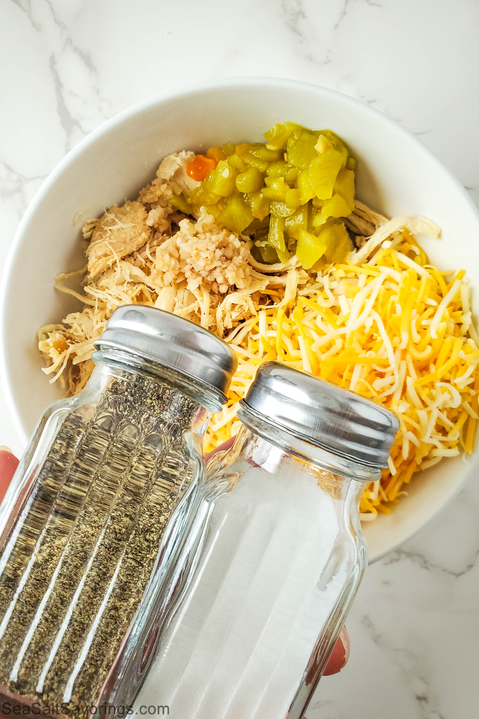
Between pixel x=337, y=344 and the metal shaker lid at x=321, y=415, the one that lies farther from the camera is pixel x=337, y=344.
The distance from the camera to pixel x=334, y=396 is 184 mm.
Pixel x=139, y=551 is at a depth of 186 mm.
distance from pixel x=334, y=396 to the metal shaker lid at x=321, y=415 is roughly 6 mm
